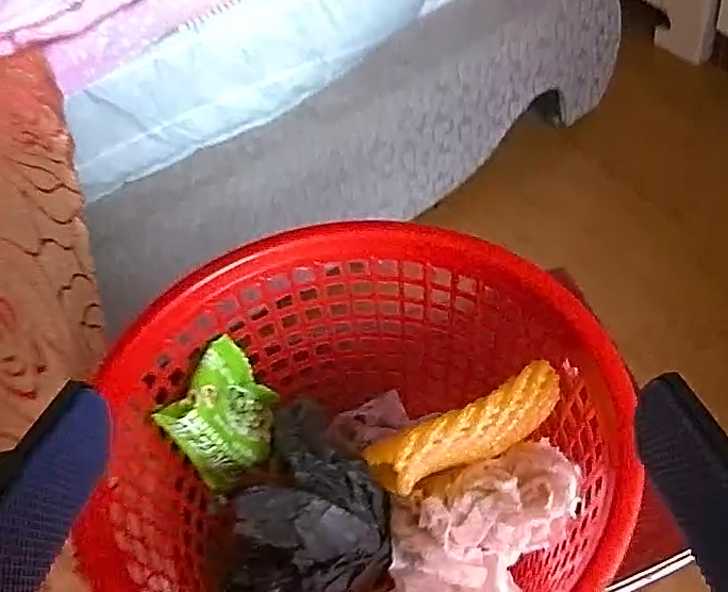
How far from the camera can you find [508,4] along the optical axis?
0.943 meters

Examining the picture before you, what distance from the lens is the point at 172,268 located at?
0.815 meters

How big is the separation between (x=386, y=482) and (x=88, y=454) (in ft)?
0.578

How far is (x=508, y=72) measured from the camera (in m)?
0.957

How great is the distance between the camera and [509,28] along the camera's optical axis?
0.916 metres

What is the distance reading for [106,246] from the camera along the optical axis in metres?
0.743

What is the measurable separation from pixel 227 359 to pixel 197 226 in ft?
1.771

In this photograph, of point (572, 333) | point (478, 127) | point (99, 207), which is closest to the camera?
point (572, 333)

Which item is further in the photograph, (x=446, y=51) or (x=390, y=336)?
(x=446, y=51)

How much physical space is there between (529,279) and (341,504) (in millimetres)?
117

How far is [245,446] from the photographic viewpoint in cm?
28.9

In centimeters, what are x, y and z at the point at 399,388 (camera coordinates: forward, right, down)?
(34.7, 1.9, 4.9)

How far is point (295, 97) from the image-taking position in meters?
0.858

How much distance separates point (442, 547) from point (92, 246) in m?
0.631

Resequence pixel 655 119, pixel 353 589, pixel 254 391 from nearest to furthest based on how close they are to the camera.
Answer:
pixel 353 589 → pixel 254 391 → pixel 655 119

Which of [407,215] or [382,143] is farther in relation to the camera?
[407,215]

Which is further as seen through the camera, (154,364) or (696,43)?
(696,43)

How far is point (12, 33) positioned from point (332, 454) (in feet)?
2.126

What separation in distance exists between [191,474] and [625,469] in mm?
195

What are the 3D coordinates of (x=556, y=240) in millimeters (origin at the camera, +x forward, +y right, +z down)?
(1005, 303, -84)

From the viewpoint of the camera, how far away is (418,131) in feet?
3.022

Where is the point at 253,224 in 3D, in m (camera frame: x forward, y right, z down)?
(0.846, -0.144, -0.092)

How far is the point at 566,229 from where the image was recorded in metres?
1.012
